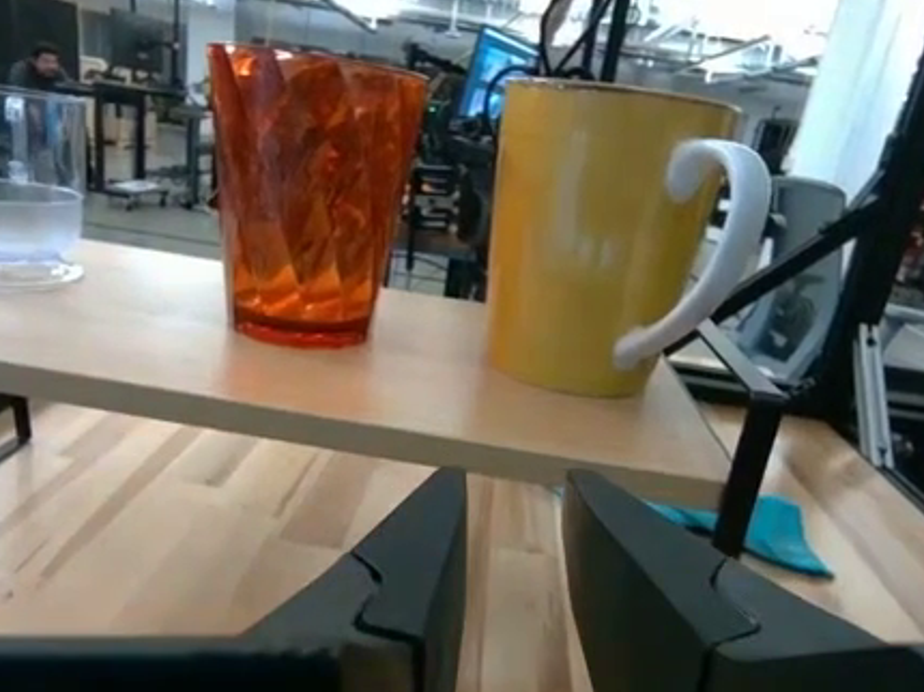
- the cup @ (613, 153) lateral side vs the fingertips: Right.
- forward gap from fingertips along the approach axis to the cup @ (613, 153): 0.165m.
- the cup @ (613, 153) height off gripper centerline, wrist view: Up 0.047m.
